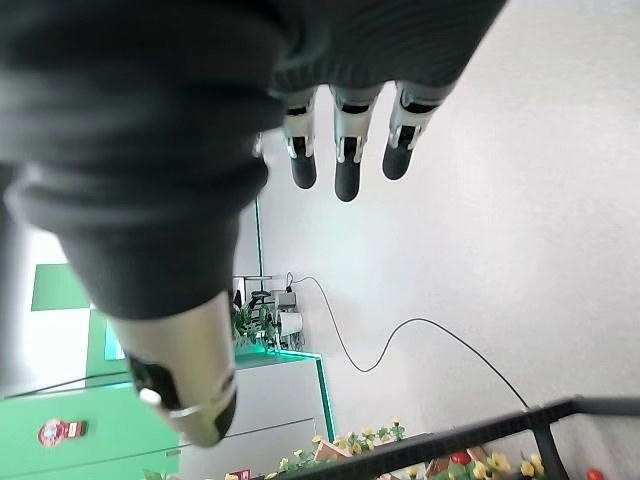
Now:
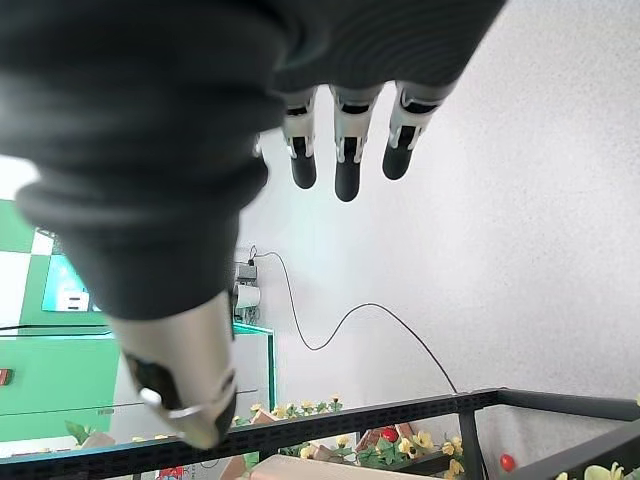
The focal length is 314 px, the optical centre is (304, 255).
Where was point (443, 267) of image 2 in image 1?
[487, 273]
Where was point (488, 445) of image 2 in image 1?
[571, 461]
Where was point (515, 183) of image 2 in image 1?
[548, 178]
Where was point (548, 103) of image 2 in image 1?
[567, 93]
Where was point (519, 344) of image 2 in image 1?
[586, 346]
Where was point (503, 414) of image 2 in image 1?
[582, 424]
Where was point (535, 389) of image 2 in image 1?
[612, 393]
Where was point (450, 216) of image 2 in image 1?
[485, 220]
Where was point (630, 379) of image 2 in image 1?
out of view
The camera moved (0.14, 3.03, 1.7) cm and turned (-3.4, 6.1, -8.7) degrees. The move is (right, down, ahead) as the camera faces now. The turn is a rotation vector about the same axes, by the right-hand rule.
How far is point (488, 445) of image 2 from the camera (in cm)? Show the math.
Match in image 1: (571, 461)
Lens distortion: small
Without the rotation = (571, 461) rotated by (3.4, -6.1, 8.7) degrees = (482, 453)
Shift in y = 453 - 445 = 8 px, too small to triangulate
Depth by eye ≈ 73.2 cm
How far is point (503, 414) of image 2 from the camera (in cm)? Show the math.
Match in image 1: (582, 424)
Lens distortion: small
Without the rotation = (582, 424) rotated by (3.4, -6.1, 8.7) degrees = (497, 422)
Shift in y = 422 - 414 = 8 px, too small to triangulate
Depth by eye ≈ 70.8 cm
